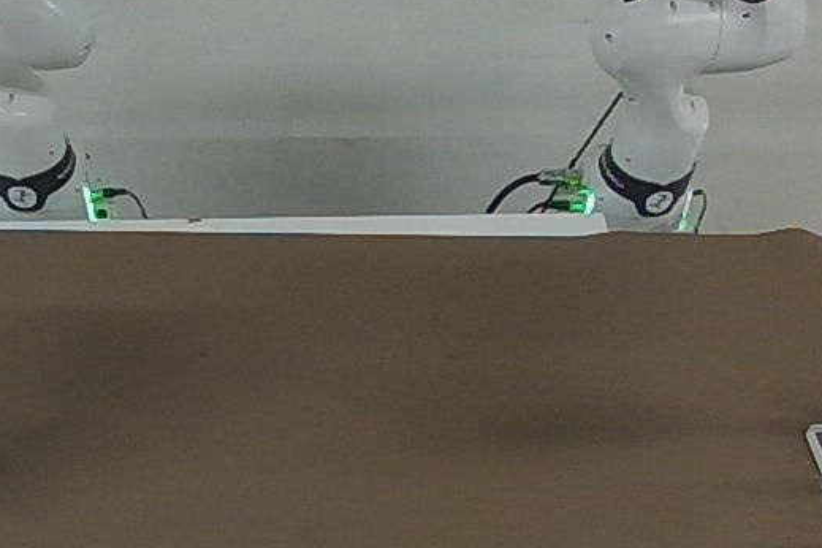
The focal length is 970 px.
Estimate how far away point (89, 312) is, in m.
1.157
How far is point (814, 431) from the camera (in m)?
1.064
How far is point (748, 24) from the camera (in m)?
1.103
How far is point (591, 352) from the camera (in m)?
1.136
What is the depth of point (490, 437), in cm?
106.3
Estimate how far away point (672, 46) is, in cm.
110.9
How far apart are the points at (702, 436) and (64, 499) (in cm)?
68.7
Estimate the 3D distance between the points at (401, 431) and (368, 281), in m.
0.228
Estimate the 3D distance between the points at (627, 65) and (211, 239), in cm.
54.0
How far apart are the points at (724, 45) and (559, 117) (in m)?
0.770
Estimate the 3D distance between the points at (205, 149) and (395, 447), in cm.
108.0
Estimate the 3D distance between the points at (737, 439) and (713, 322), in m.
0.170
